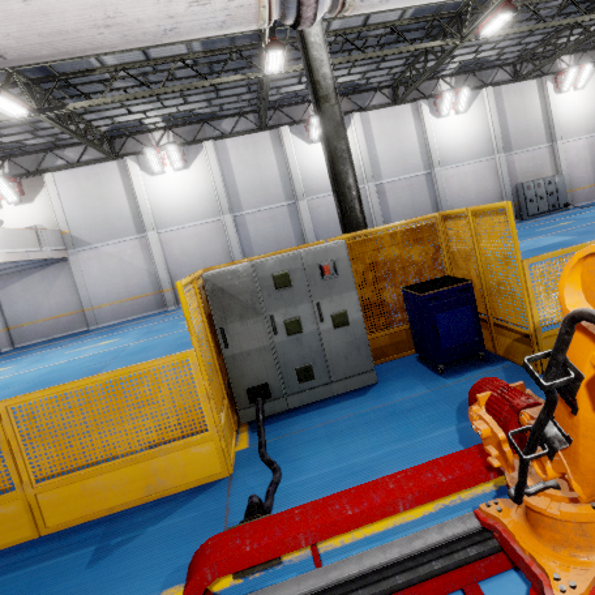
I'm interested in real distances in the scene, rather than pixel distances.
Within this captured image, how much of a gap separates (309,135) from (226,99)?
15.9 ft

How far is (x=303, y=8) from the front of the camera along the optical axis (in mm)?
1347

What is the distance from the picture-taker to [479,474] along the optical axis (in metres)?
2.90

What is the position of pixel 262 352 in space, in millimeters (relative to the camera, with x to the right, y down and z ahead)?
(-457, 755, 6058)

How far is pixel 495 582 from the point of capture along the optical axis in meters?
2.75

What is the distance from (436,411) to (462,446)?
2.68ft

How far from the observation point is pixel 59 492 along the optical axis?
480 cm

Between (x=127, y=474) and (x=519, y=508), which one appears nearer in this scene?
(x=519, y=508)

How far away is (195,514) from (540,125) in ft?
89.9

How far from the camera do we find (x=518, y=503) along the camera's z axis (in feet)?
7.09

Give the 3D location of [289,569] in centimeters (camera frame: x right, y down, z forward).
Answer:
(-4, 206, 337)

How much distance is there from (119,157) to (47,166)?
336 cm

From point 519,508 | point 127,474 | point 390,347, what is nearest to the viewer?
point 519,508

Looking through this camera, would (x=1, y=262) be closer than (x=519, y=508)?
No

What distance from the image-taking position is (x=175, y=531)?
4.24 meters

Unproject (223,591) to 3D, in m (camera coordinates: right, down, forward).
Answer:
(-0.53, 2.18, 3.36)

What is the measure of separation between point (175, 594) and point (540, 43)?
87.8 feet

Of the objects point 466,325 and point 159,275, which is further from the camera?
point 159,275

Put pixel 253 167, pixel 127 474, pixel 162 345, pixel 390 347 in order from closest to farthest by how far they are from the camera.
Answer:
pixel 127 474, pixel 390 347, pixel 162 345, pixel 253 167

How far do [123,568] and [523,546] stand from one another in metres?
3.32

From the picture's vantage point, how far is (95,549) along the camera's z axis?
4.32m

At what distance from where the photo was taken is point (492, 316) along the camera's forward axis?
19.7 feet

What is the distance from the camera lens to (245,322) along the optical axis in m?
5.97
